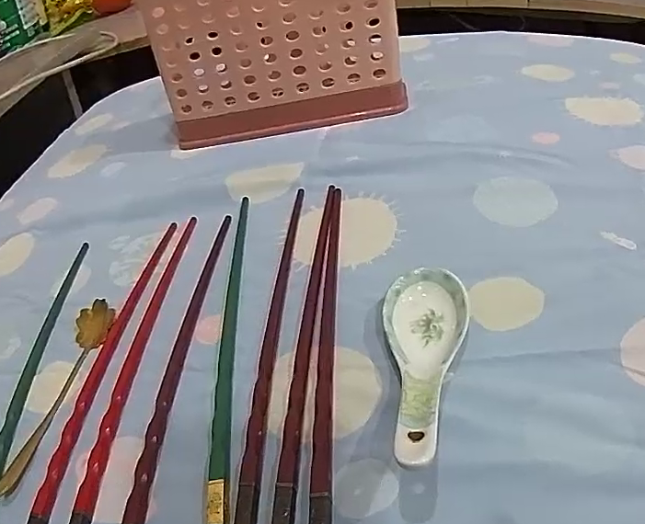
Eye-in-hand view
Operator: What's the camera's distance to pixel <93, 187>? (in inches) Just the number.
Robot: 17.2
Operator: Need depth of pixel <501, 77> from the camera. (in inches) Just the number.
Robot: 18.0
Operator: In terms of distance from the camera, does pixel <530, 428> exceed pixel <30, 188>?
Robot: no
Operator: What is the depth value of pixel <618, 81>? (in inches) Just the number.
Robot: 17.3
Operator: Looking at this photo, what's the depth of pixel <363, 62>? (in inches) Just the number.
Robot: 16.0
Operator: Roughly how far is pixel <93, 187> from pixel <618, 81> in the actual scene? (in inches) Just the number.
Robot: 17.6
